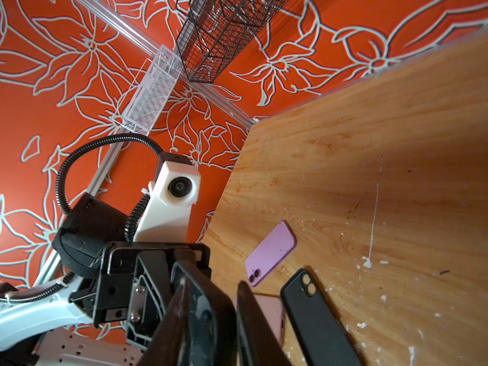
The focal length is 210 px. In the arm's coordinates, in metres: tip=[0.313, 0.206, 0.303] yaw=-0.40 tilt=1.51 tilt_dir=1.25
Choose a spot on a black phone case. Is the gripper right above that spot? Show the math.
Black phone case: pixel (326, 346)
Where the gripper would land: (213, 294)
Error right in the image ~ -0.119 m (measured parallel to the ground, though from here the point appears right of the landing spot)
Error up in the image ~ 0.074 m (measured parallel to the ground, though from here the point appears below the landing spot)
Image right, in the arm's axes = (cos(yaw), sin(yaw)) = (cos(-0.40), sin(-0.40)) = (0.921, -0.389)
Image up, in the arm's axes = (-sin(yaw), cos(yaw)) = (0.389, 0.921)
Move = error right * image right + error up * image up = -0.119 * (0.921, -0.389) + 0.074 * (0.389, 0.921) = (-0.081, 0.114) m
New position = tip + move = (0.313, 0.206) + (-0.081, 0.114) = (0.232, 0.320) m
Length of the move = sqrt((-0.081)**2 + 0.114**2) = 0.140 m
Lined up (within 0.02 m)? 0.140 >= 0.02, so no
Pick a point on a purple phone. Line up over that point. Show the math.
Purple phone: pixel (278, 244)
Where the gripper would land: (213, 294)
Error right in the image ~ -0.138 m (measured parallel to the ground, though from here the point appears right of the landing spot)
Error up in the image ~ 0.254 m
Image right, in the arm's axes = (cos(yaw), sin(yaw)) = (cos(-0.40), sin(-0.40)) = (0.921, -0.389)
Image up, in the arm's axes = (-sin(yaw), cos(yaw)) = (0.389, 0.921)
Move = error right * image right + error up * image up = -0.138 * (0.921, -0.389) + 0.254 * (0.389, 0.921) = (-0.028, 0.288) m
New position = tip + move = (0.313, 0.206) + (-0.028, 0.288) = (0.285, 0.494) m
Length of the move = sqrt((-0.028)**2 + 0.288**2) = 0.289 m
Lined up before moving (within 0.02 m)? 0.289 >= 0.02, so no
